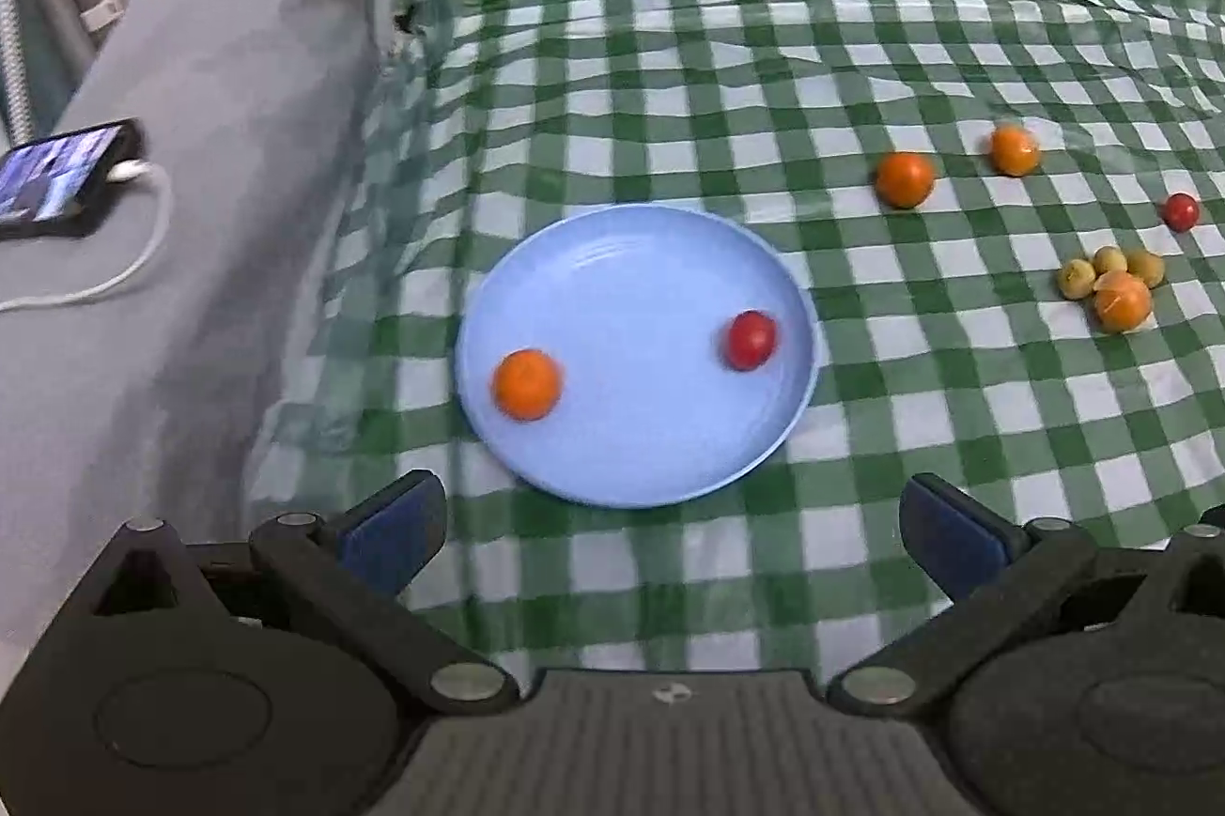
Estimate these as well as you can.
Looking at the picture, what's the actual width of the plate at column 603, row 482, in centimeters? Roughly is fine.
20 centimeters

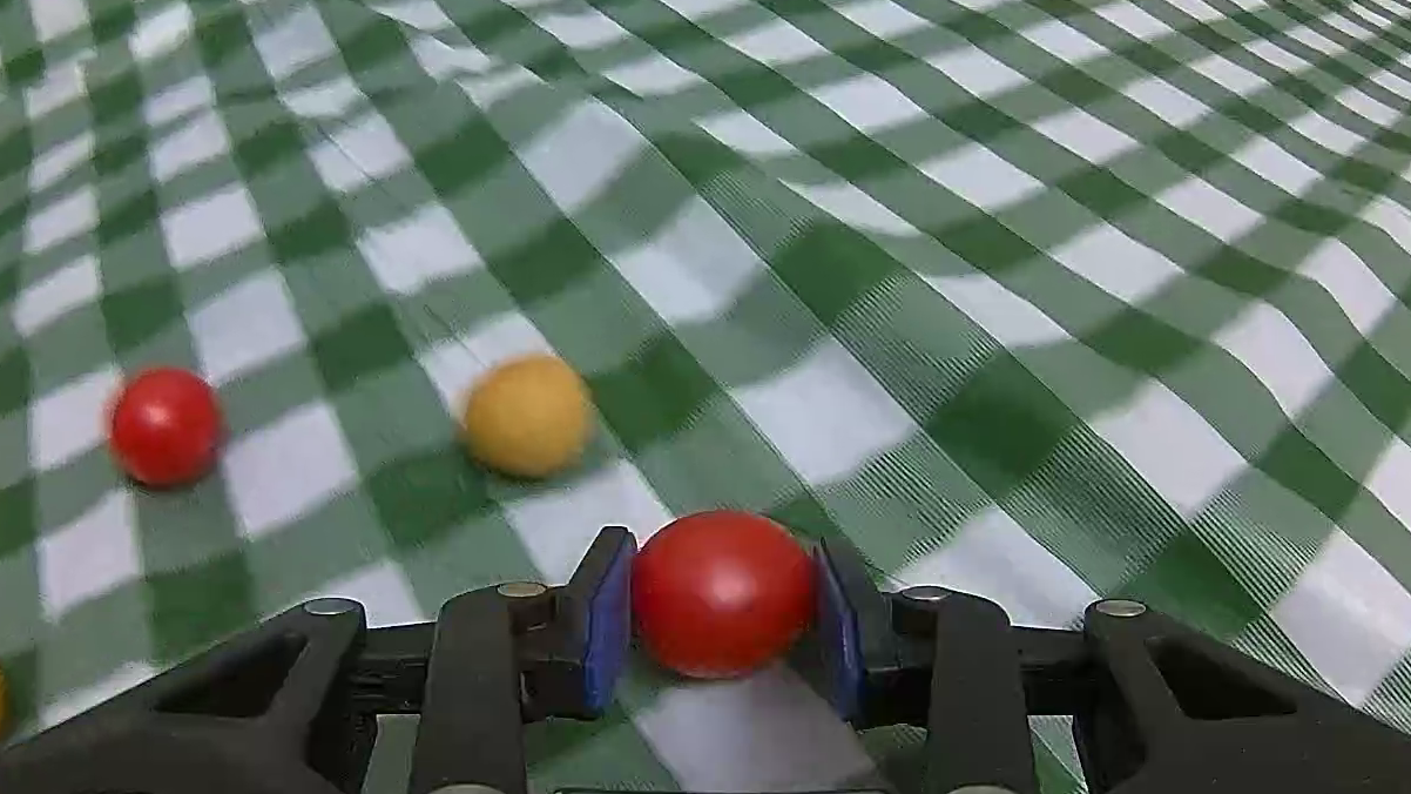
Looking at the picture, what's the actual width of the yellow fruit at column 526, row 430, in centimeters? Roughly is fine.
3 centimeters

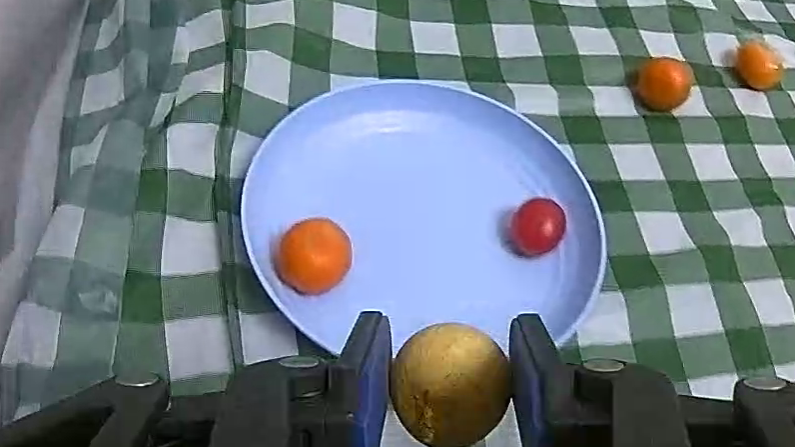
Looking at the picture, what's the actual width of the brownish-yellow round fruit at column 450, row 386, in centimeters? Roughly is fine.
2 centimeters

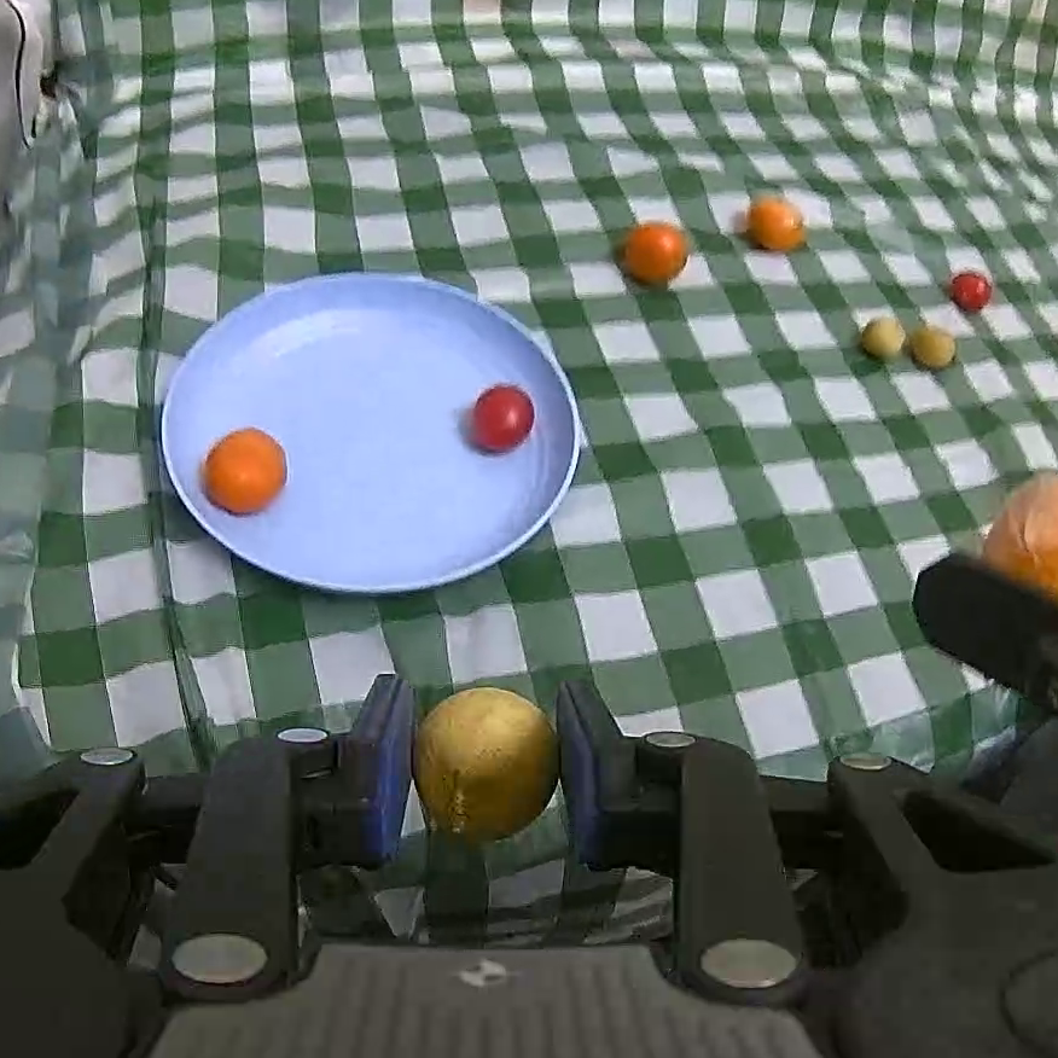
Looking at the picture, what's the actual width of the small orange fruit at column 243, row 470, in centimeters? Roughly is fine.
4 centimeters

